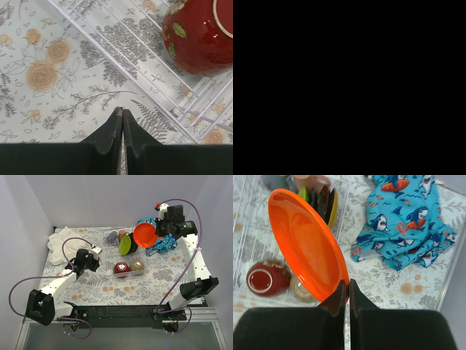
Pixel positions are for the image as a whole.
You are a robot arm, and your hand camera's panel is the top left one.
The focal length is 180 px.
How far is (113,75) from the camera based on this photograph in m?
0.252

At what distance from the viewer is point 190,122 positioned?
252 mm

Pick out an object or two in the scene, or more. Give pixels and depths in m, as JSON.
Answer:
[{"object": "red bowl", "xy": [211, 24], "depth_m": 0.171}]

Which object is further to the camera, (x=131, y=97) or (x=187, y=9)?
(x=131, y=97)

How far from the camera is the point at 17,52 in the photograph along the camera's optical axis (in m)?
0.250

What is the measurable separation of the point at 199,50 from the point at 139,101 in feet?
0.335

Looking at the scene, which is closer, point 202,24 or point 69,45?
point 202,24

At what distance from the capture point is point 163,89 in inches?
9.97

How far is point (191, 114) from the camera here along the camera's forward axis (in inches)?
9.93

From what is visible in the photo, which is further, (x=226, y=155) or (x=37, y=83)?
(x=37, y=83)

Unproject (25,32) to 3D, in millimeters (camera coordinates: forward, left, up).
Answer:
(251, 123, 74)

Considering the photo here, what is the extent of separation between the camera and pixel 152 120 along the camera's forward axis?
251 mm

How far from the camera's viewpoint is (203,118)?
0.829 feet

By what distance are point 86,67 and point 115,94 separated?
0.179 ft

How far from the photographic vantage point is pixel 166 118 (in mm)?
251

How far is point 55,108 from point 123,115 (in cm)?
15.0

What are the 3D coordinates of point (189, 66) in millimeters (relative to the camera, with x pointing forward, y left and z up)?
(214, -87, 25)

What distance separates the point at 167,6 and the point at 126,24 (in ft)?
0.213
